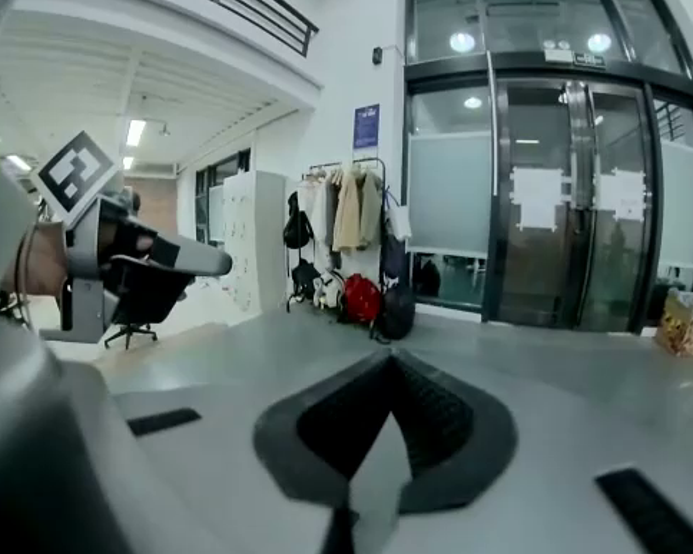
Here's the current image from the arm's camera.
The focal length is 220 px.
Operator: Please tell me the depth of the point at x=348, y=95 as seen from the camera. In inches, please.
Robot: 76.8 inches
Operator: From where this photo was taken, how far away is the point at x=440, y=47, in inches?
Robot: 57.9 inches
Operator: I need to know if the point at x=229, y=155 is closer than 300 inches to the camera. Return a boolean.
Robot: true
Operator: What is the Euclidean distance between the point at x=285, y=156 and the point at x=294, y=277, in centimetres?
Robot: 168.9 centimetres
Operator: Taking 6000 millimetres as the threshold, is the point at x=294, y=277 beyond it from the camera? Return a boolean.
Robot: false
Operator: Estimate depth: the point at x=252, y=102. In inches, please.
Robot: 98.6 inches
